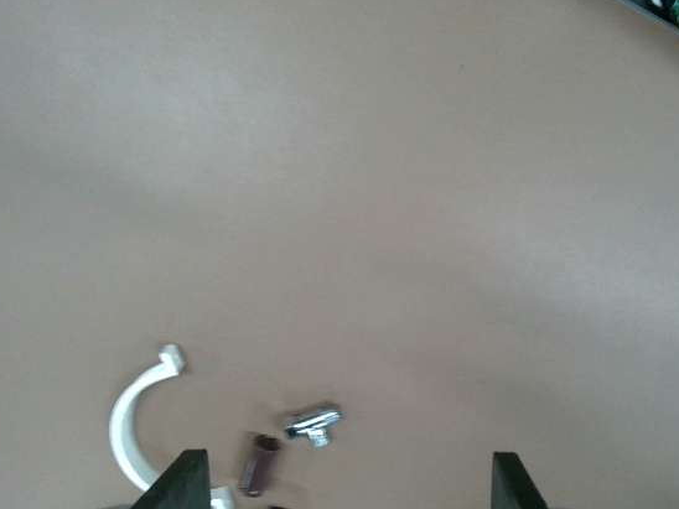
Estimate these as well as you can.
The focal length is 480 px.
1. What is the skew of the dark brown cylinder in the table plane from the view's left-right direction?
70 degrees
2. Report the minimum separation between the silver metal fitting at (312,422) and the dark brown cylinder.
0.6 in
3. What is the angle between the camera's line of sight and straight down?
8 degrees
